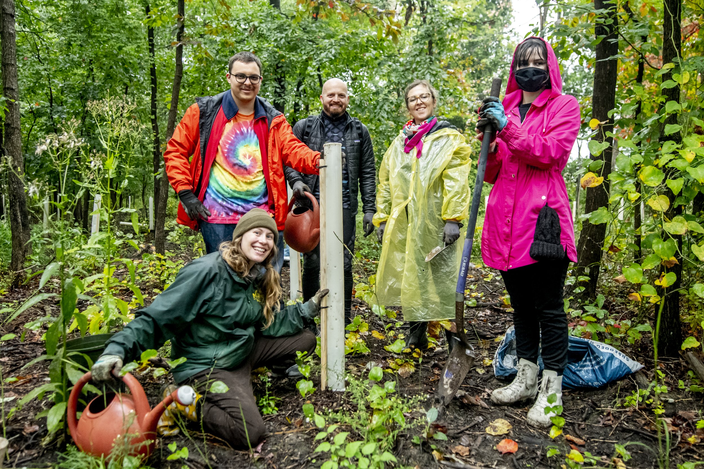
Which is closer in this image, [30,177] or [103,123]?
[103,123]

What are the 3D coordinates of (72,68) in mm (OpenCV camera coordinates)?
(-5187, -3076, 8164)

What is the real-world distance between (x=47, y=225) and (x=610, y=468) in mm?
2924

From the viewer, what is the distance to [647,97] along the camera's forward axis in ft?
8.86

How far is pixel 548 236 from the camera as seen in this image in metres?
2.16

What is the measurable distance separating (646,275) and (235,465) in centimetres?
320

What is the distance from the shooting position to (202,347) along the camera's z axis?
7.44 ft

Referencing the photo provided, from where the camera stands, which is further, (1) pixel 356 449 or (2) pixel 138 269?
(2) pixel 138 269

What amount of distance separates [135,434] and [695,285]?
2.62m

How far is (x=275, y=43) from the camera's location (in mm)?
6352

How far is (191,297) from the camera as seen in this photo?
215cm

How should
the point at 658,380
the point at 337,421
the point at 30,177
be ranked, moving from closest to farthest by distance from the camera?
the point at 337,421, the point at 658,380, the point at 30,177

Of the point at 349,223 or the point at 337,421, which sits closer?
the point at 337,421

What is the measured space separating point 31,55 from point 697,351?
1088 cm

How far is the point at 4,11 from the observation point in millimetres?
3934

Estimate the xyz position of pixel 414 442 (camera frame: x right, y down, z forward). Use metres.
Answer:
(0.29, 0.97, 2.04)

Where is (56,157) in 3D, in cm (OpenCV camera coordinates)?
(-150, -39, 222)

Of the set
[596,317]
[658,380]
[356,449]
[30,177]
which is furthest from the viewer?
[30,177]

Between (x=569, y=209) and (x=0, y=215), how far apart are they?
13193mm

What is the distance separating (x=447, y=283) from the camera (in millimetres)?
2887

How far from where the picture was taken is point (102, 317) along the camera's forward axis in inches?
93.8

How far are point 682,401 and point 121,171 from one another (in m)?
10.6

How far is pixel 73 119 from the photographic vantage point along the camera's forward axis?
2232mm
